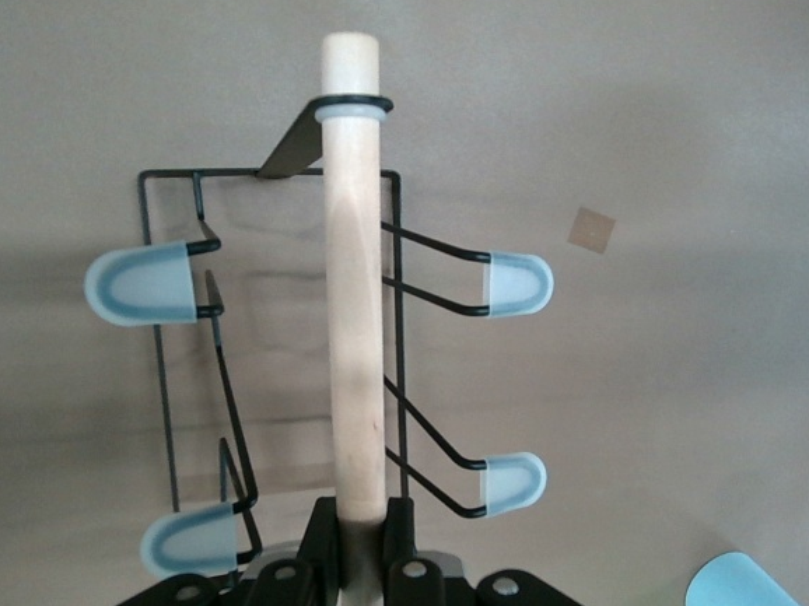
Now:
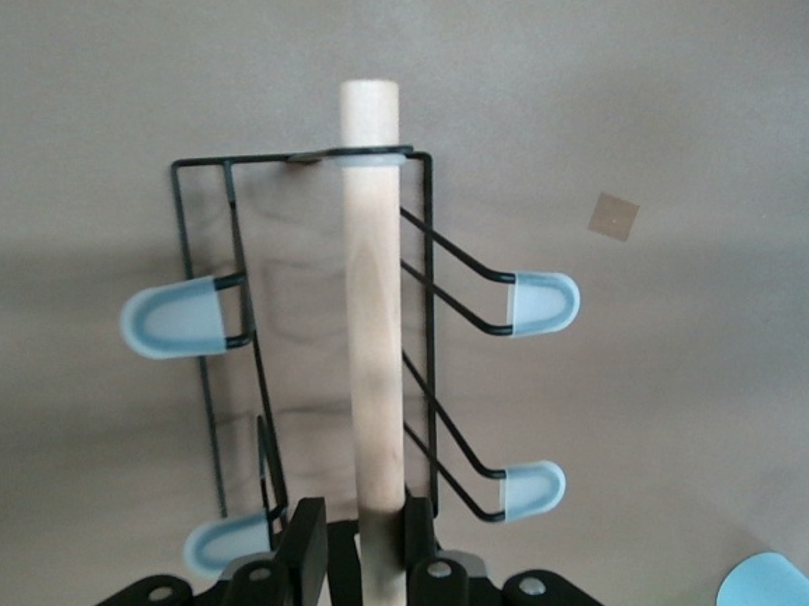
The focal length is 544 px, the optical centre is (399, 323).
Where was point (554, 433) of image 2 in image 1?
[533, 437]
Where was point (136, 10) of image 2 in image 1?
[134, 22]
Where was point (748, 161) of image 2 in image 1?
[719, 180]
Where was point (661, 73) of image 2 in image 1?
[638, 94]
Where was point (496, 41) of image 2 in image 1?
[482, 60]
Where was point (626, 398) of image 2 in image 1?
[601, 404]
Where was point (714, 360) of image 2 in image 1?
[685, 368]
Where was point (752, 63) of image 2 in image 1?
[723, 87]
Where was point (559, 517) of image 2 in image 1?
[534, 518]
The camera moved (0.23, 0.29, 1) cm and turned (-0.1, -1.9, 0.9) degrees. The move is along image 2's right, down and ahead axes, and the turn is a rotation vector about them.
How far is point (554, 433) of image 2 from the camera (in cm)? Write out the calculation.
In image 1: (533, 437)
Lens distortion: small
Corrected for the turn = (533, 437) rotated by (0.1, 1.9, -0.9) degrees = (554, 435)
Shift in y = 435 - 433 = 2 px, too small to triangulate
Estimated depth ~ 36.6 cm
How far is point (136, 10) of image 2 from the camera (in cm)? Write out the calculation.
In image 1: (134, 22)
Lens distortion: small
Corrected for the turn = (134, 22) rotated by (0.1, 1.9, -0.9) degrees = (151, 29)
Shift in y = 29 - 10 = 19 px
Pixels from centre = 29 - 323 = -294 px
Depth = (focal length * move down - pixels from centre * move ahead) / shift = (544 * 0.29 - (-294) * 1) / 19 = (157.76 - (-294)) / 19 = 451.76 / 19 = 23.8 cm
